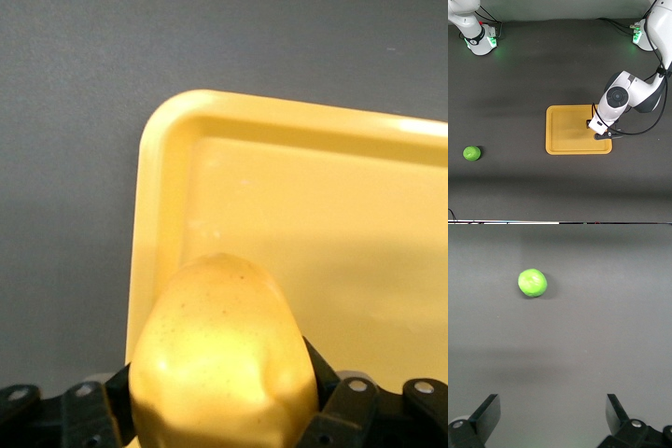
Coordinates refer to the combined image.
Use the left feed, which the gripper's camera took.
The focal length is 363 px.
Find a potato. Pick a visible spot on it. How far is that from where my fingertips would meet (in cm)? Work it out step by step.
Where the fingertips would meet: pixel (233, 364), depth ~ 16.4 cm
Potato: pixel (220, 360), depth ~ 10.6 cm
Forward = object depth - fingertip depth = 10.6 - 16.4 = -5.8 cm
Right of the fingertips ~ 0.0 cm
Down from the fingertips ~ -2.3 cm
Straight-line distance = sqrt(forward**2 + right**2 + down**2) = sqrt((-5.8)**2 + 0.0**2 + (-2.3)**2) = 6.2 cm
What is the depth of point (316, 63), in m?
0.23
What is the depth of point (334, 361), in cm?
26.5
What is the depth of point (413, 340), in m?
0.27
